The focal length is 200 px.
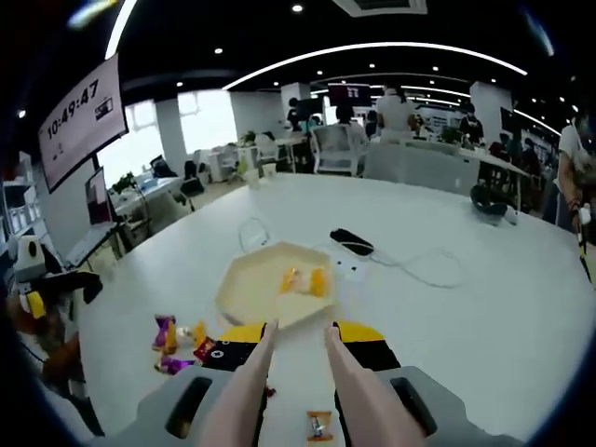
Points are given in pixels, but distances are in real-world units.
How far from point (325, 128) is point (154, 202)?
2172 millimetres

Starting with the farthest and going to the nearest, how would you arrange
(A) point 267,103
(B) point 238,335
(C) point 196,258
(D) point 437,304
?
(A) point 267,103 > (C) point 196,258 > (D) point 437,304 > (B) point 238,335

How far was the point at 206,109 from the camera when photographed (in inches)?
161.10

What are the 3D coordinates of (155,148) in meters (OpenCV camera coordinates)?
(-3.416, -1.929, 3.362)

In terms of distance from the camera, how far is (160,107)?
310.1cm

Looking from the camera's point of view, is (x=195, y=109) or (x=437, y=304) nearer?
(x=437, y=304)

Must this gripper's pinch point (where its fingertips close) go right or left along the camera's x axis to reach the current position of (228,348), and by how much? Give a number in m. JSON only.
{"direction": "left", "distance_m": 0.043}

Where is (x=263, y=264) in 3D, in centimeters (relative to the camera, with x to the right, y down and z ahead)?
(-8.0, 6.9, 40.4)

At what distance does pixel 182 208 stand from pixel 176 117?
3218mm

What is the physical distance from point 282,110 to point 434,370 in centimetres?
734.5

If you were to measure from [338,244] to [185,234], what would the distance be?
0.504 m

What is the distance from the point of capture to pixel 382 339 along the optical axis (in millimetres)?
80

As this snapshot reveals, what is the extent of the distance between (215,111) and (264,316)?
18.943 ft

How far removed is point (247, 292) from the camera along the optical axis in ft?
1.121

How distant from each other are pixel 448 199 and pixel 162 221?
2.765m

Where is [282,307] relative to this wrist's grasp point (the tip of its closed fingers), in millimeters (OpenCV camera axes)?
(-42, 71, 180)

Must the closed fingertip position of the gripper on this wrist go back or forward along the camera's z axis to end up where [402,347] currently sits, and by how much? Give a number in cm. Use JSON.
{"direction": "forward", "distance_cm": 8.6}

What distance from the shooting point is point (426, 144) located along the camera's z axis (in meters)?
1.029

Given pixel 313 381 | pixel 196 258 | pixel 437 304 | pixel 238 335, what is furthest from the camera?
pixel 196 258

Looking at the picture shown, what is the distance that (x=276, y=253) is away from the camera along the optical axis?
1.364 ft

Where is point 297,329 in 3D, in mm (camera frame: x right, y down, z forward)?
(-6, 149, 273)

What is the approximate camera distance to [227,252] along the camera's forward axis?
472 mm

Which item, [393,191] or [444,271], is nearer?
[444,271]

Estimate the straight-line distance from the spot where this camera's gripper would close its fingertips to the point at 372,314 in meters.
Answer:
0.194

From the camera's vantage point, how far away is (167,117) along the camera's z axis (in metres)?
3.351

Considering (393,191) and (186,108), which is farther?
(186,108)

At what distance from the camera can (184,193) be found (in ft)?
6.794
